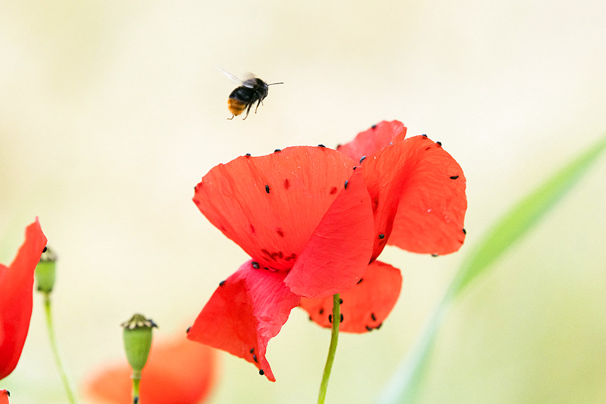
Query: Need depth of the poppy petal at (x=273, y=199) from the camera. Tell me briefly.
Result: Approximately 22.0 cm.
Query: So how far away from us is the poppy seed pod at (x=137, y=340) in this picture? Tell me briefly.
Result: Approximately 23.2 cm.
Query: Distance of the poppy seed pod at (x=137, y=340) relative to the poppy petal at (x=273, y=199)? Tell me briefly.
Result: 4.9 cm
